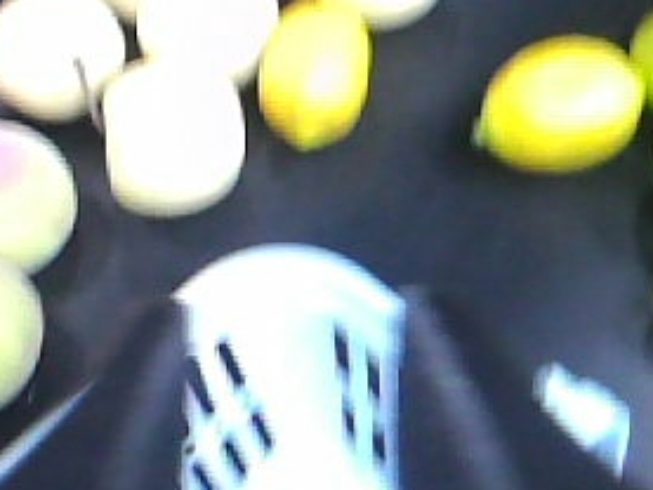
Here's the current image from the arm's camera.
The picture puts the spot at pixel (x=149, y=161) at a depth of 59 centimeters.
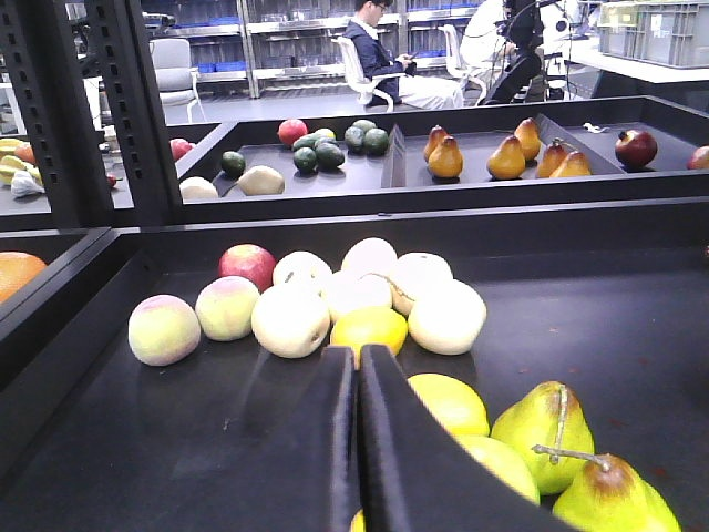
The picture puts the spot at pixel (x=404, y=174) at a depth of 121 centimeters.
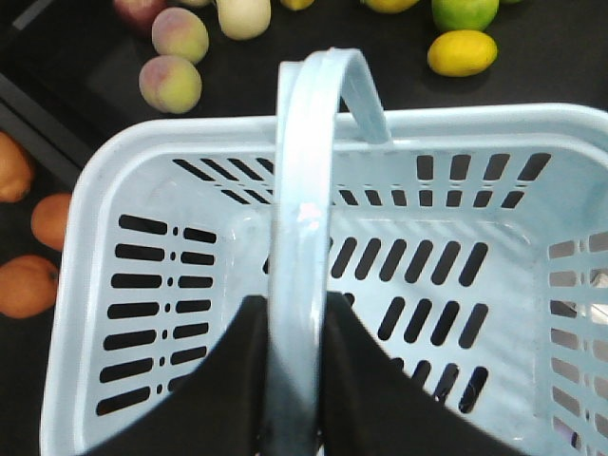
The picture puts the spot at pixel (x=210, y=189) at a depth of 32 centimeters.
